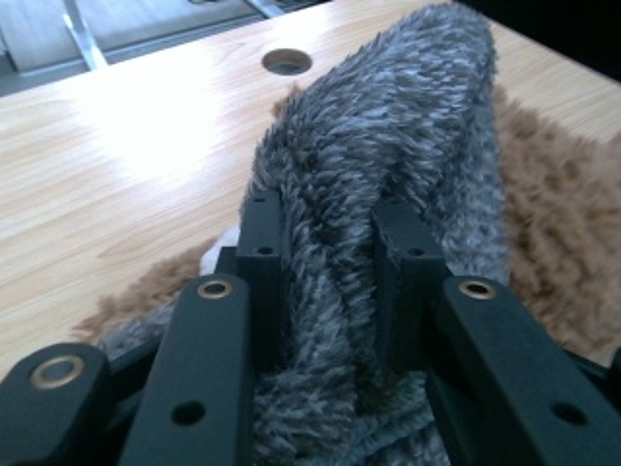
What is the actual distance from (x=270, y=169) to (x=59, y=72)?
5.427 ft

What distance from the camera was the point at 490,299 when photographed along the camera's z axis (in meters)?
0.073

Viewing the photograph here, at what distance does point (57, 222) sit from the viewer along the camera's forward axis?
10.69 inches

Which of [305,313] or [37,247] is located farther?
[37,247]

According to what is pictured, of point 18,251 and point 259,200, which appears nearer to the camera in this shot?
point 259,200

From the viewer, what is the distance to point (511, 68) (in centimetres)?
42.2

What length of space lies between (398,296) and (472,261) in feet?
0.131

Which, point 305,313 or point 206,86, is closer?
point 305,313

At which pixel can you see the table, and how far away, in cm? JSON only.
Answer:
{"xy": [80, 127], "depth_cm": 33.3}

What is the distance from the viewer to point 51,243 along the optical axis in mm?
261

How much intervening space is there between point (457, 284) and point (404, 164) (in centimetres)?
4.0

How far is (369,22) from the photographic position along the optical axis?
47.1cm

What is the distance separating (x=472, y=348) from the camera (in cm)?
6.3

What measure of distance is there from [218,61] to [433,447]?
0.391 meters

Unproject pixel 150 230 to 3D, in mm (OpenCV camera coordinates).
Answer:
(-105, -2, 273)

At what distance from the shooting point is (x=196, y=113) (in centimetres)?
35.3

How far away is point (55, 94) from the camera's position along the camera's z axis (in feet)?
1.176

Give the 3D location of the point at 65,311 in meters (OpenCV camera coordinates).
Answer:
(-0.139, 0.045, 0.233)
